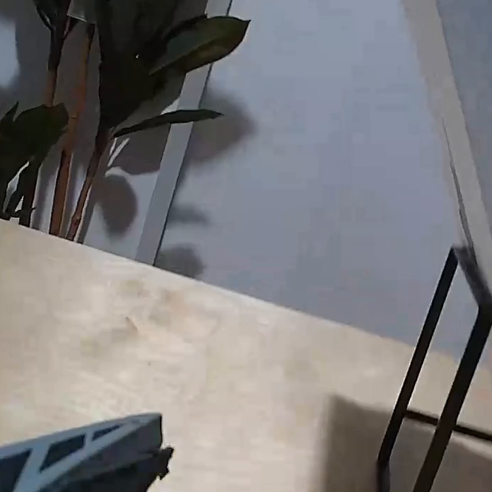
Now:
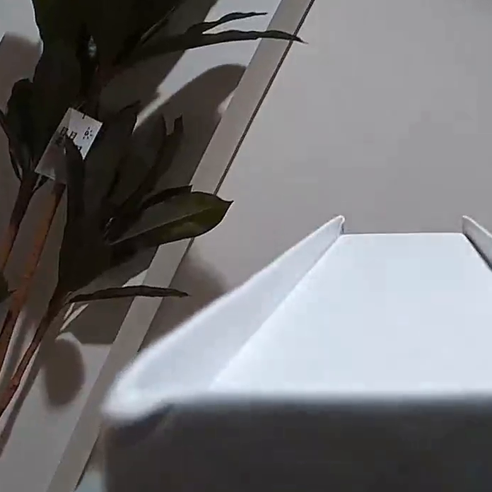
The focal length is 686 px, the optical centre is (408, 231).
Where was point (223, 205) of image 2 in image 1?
[242, 25]
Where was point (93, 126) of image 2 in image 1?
out of view
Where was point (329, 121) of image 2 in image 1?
out of view
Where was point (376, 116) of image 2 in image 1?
out of view
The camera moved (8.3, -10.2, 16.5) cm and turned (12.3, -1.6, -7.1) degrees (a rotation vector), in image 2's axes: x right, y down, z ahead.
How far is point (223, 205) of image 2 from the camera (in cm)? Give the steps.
Match in image 1: (242, 25)
Lens distortion: small
Without the rotation = (242, 25) rotated by (-12.3, 1.6, 7.1) degrees = (285, 162)
Shift in x = 285 - 223 = 62 px
Pixels from centre = 285 - 408 = -123 px
Depth = (focal length * move right - pixels from centre * move ahead) / shift = (686 * 8.3 - (-123) * 16.5) / 62 = (5693.8 - (-2029.5)) / 62 = 7723.3 / 62 = 124.6 cm
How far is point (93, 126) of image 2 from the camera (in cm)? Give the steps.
Match in image 1: out of view, so can't triangulate
Estimated depth: about 117.5 cm
